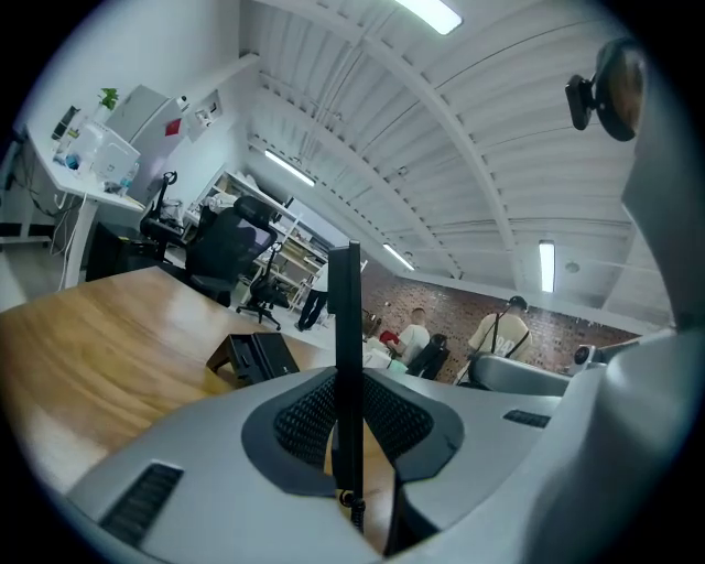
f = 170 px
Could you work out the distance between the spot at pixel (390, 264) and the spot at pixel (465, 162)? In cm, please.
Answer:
377cm
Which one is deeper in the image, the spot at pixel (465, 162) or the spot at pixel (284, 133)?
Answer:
The spot at pixel (284, 133)
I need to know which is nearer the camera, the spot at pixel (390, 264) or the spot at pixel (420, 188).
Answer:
The spot at pixel (420, 188)
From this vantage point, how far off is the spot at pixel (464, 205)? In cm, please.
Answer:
204cm
